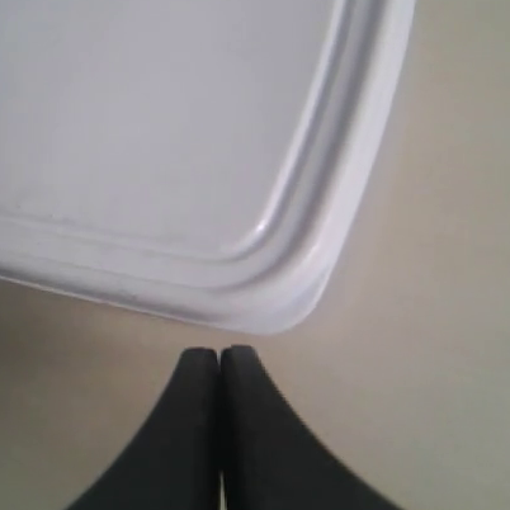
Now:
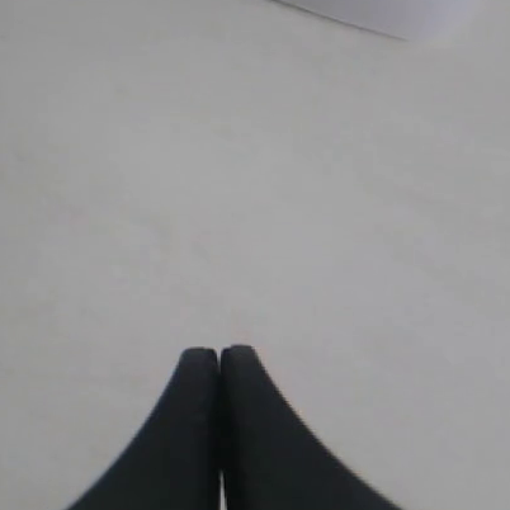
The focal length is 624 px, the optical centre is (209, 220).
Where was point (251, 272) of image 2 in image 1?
hidden
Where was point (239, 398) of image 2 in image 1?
on the gripper
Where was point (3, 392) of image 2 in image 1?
out of view
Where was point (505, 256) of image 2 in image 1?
out of view
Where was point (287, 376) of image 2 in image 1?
out of view
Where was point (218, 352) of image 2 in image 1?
on the gripper
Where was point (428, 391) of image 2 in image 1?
out of view
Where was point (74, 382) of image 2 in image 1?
out of view
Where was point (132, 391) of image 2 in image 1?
out of view
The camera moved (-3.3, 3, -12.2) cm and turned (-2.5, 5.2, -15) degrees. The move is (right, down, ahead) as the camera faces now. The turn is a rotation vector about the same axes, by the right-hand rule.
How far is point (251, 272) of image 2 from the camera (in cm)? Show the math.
Match in image 1: hidden, so can't triangulate
Estimated depth ≈ 30.6 cm
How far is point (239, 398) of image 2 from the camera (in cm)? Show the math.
Match in image 1: it moves with the camera, so can't triangulate
Estimated depth ≈ 9.5 cm
